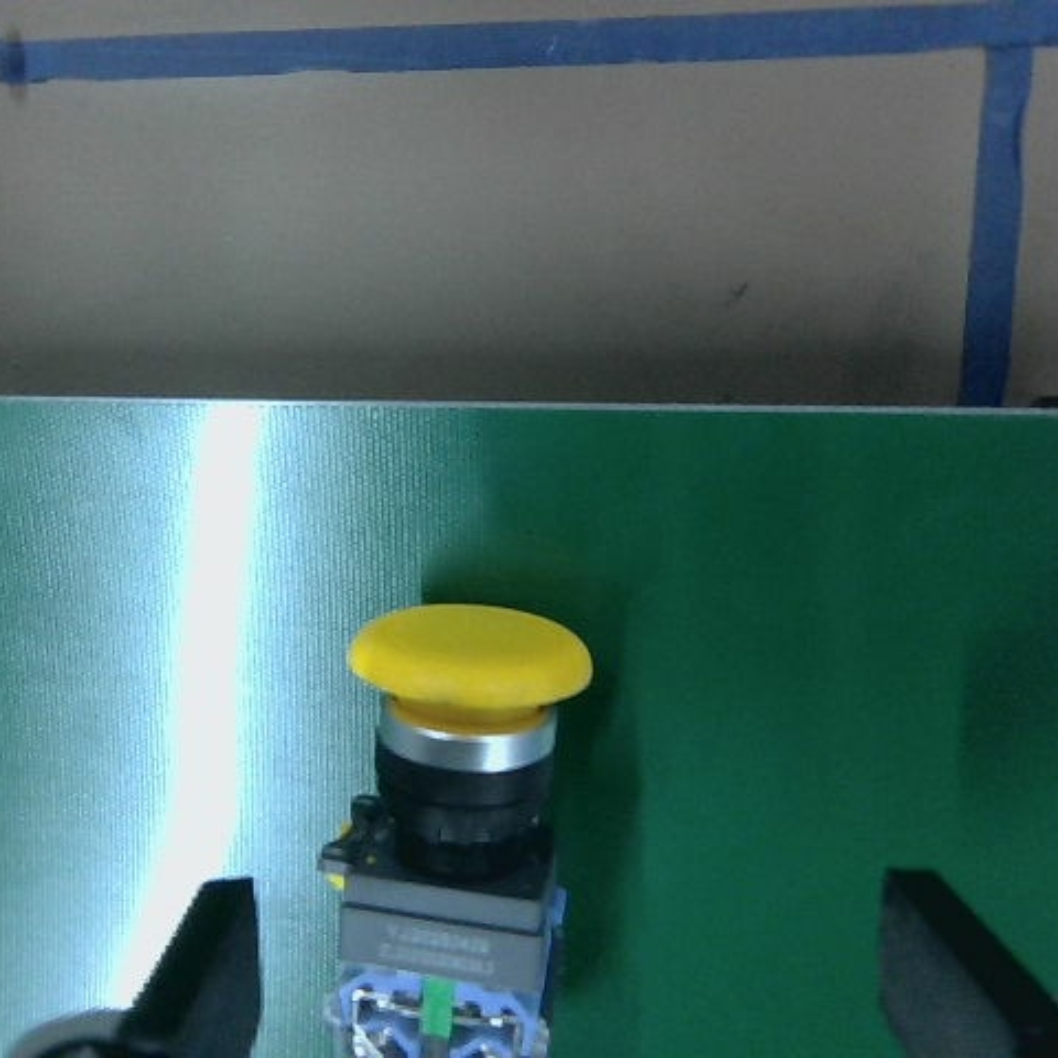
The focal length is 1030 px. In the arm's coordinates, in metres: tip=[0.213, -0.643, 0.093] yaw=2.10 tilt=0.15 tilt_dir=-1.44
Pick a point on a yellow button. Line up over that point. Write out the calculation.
Yellow button: at (461, 666)
Where the gripper would land: (567, 873)
Gap right in the picture ≈ -0.015 m
Gap up in the picture ≈ 0.036 m
Picture right, in the arm's axes = (cos(yaw), sin(yaw)) = (cos(2.10), sin(2.10)) = (-0.505, 0.863)
Picture up, in the arm's axes = (-sin(yaw), cos(yaw)) = (-0.863, -0.505)
Move = gap right * picture right + gap up * picture up = -0.015 * (-0.505, 0.863) + 0.036 * (-0.863, -0.505) = (-0.023, -0.031) m
Goal = tip + move = (0.213, -0.643) + (-0.023, -0.031) = (0.190, -0.674) m
Length of the move = sqrt((-0.023)^2 + (-0.031)^2) = 0.039 m
Lined up already (within 0.02 m)? 0.039 >= 0.02, so no
